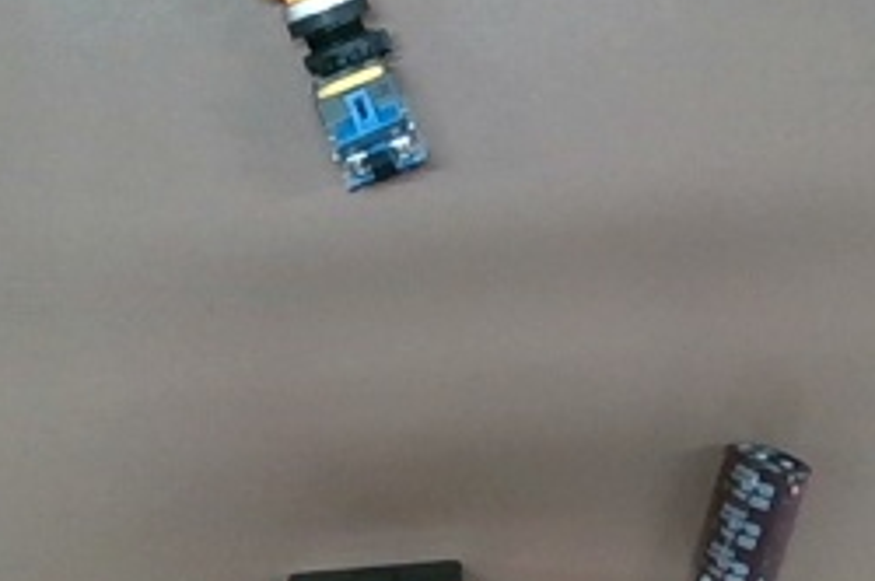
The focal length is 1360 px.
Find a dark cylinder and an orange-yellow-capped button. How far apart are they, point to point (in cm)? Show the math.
Dark cylinder: pixel (750, 526), depth ≈ 51.3 cm
Orange-yellow-capped button: pixel (351, 71), depth ≈ 46.1 cm
Gap across the image ≈ 21.9 cm
Depth gap = 51.3 − 46.1 = 5.2 cm
Total distance = √(gap across the image² + depth gap²) = √(21.9² + 5.2²) = 22.5 cm
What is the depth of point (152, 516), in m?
0.535
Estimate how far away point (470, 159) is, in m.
0.500
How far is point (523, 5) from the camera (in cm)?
48.6
